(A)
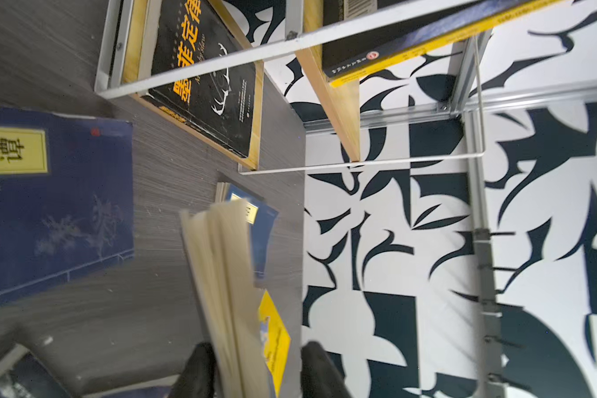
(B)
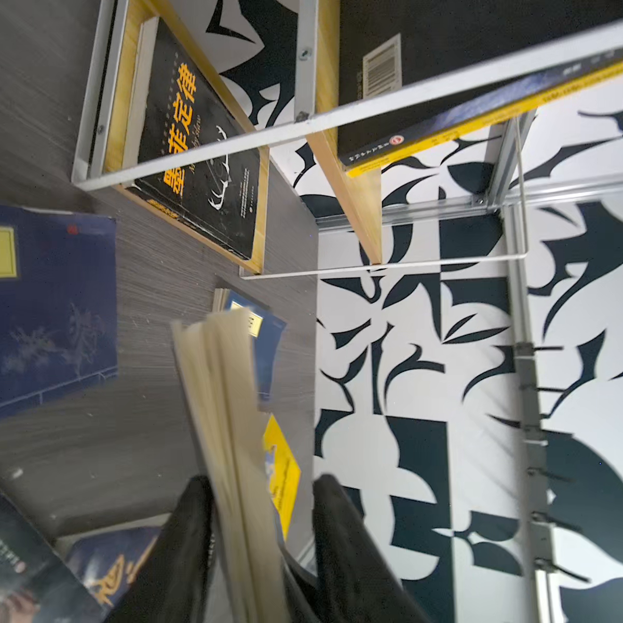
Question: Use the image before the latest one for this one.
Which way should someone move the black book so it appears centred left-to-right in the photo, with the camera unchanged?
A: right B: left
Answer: A

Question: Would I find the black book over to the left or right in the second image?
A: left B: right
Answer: A

